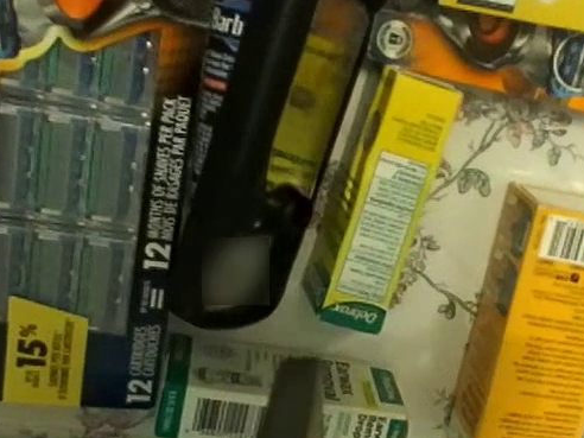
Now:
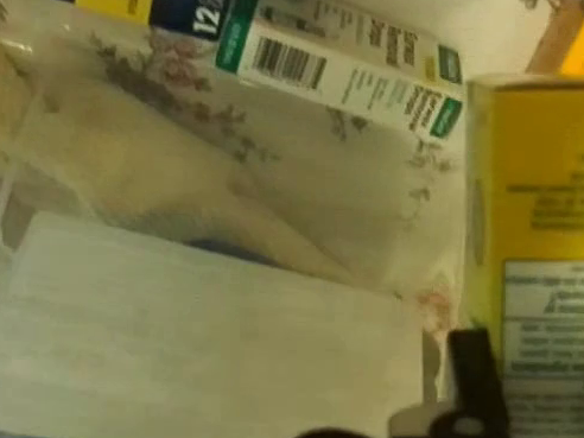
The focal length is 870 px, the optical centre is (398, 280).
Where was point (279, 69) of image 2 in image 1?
[220, 426]
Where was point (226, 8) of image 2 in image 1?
[158, 376]
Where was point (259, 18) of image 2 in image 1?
[193, 380]
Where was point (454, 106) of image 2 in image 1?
[399, 426]
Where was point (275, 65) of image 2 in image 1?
[216, 423]
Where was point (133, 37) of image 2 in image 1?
[65, 420]
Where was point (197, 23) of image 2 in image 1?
[130, 395]
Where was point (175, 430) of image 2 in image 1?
out of view
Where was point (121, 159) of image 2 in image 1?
out of view
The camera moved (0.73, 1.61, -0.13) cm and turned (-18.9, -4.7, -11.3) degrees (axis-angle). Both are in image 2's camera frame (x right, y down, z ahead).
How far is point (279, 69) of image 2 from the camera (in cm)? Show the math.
Same point in image 1: (220, 426)
Lens distortion: small
Without the rotation = (220, 426) rotated by (18.9, 4.7, 11.3) degrees = (296, 107)
Shift in y = 107 - 69 = 38 px
Pixels from centre = 107 - 280 = -173 px
Depth = (focal length * move down - pixels from centre * move ahead) / shift = (870 * 1.61 - (-173) * (-0.13)) / 38 = (1400.7 - 22.49) / 38 = 1378.21 / 38 = 36.3 cm
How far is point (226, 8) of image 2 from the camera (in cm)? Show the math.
Same point in image 1: (158, 376)
Lens distortion: small
Without the rotation = (158, 376) rotated by (18.9, 4.7, 11.3) degrees = (243, 45)
Shift in y = 45 - 8 = 37 px
Pixels from centre = 45 - 280 = -235 px
Depth = (focal length * move down - pixels from centre * move ahead) / shift = (870 * 1.61 - (-235) * (-0.13)) / 37 = (1400.7 - 30.55) / 37 = 1370.15 / 37 = 37.0 cm
